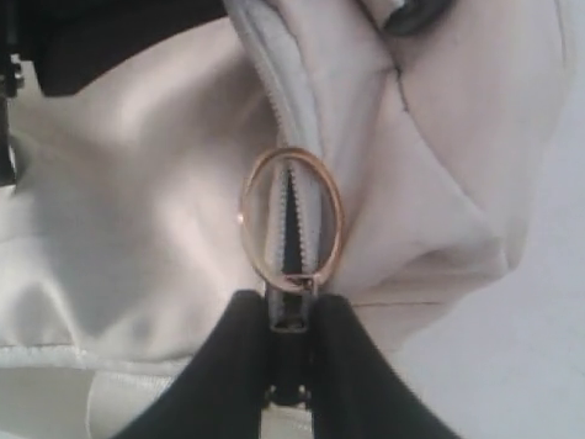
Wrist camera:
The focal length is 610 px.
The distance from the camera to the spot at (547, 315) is 27.7cm.
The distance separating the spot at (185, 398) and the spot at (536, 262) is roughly 23.3cm.
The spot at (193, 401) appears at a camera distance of 8.0cm.
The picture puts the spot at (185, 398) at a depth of 8.1cm.
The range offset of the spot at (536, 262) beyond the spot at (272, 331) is 16.7cm.
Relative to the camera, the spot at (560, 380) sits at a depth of 27.6cm.
